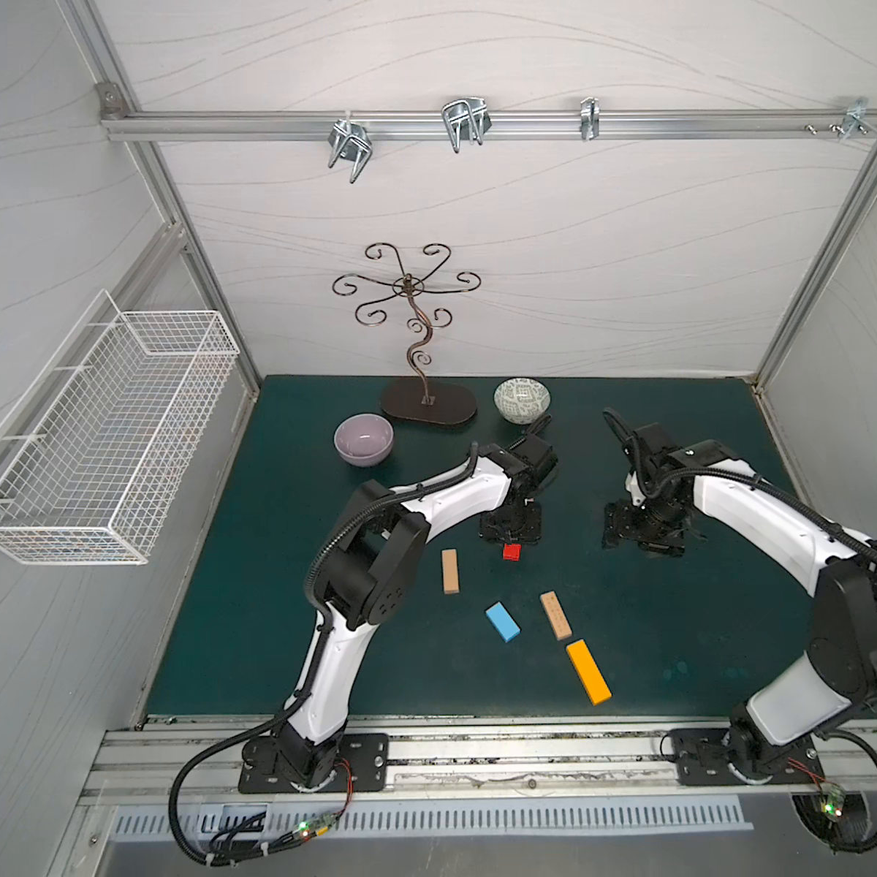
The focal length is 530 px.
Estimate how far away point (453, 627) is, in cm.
87.9
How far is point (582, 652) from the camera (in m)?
0.84
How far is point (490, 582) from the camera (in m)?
0.93
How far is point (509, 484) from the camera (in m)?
0.70
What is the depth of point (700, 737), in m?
0.77
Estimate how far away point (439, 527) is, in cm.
58.3
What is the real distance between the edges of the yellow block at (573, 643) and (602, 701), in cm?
9.0
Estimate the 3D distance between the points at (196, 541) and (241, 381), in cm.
38.5
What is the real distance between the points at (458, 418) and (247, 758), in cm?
68.8
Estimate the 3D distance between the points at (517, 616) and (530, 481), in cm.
27.2
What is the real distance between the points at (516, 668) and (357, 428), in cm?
54.1
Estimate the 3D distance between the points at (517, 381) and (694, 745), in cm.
73.3
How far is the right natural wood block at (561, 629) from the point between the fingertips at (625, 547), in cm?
16.9
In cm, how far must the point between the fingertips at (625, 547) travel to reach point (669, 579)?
11.0
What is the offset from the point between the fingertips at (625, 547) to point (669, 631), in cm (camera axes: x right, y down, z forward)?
7.3, 13.8, 0.3
